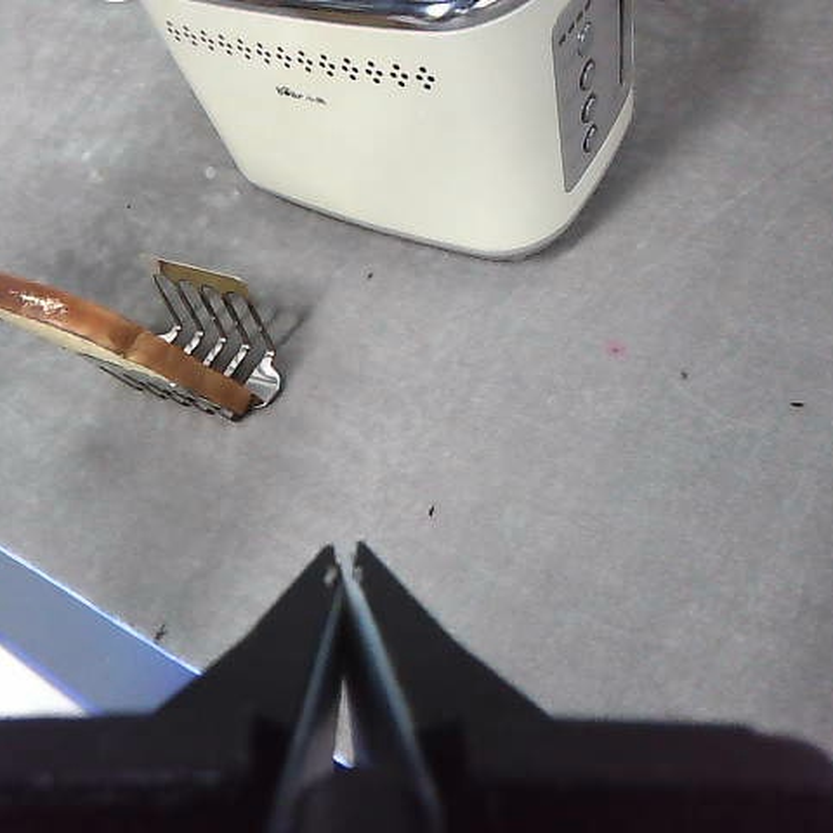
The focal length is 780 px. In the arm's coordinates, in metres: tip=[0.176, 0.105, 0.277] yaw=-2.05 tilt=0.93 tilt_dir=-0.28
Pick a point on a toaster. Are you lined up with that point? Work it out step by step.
Toaster: pixel (460, 125)
Spot straight below the gripper: (496, 782)
Gap right in the picture ≈ 0.018 m (as if seen from straight overhead; perspective puts the point's pixel left of the landing spot)
Gap up in the picture ≈ 0.269 m
Picture right, in the arm's axes = (cos(yaw), sin(yaw)) = (cos(-2.05), sin(-2.05)) = (-0.461, -0.887)
Picture up, in the arm's axes = (-sin(yaw), cos(yaw)) = (0.887, -0.461)
Move = gap right × picture right + gap up × picture up = 0.018 × (-0.461, -0.887) + 0.269 × (0.887, -0.461) = (0.230, -0.140) m
Target = tip + move = (0.176, 0.105) + (0.230, -0.140) = (0.406, -0.035) m
Distance to move = √(0.230² + (-0.140)²) = 0.269 m
Lined up (within 0.02 m)? 0.269 ≥ 0.02, so no
